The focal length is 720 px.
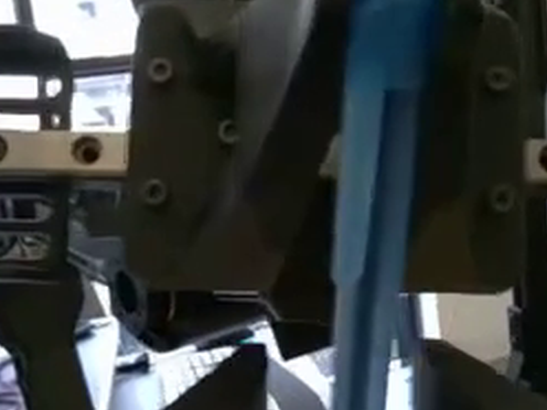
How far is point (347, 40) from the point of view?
0.090 m

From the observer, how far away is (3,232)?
0.170 metres

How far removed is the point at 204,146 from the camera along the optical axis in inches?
5.46

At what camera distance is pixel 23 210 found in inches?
6.78

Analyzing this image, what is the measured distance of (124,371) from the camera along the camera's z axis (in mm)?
1296

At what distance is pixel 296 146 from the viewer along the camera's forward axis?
0.104 m

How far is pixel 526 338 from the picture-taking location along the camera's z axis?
0.546m

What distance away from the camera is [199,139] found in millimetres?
139

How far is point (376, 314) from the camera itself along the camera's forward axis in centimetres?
10.0

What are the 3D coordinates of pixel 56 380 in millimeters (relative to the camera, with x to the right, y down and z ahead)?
(-155, 126, 499)

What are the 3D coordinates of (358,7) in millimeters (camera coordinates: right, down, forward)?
(10, -23, 88)
